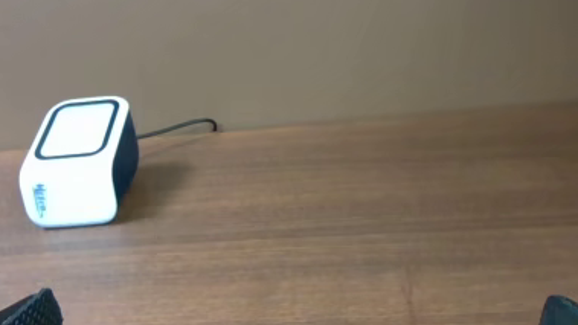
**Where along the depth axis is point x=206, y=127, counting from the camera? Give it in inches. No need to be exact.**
25 in

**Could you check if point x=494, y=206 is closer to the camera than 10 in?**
No

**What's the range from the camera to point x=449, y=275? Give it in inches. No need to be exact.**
14 in

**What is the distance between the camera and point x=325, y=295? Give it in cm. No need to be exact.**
36 cm

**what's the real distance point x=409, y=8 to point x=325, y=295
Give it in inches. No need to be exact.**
14 in

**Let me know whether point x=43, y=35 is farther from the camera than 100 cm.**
No

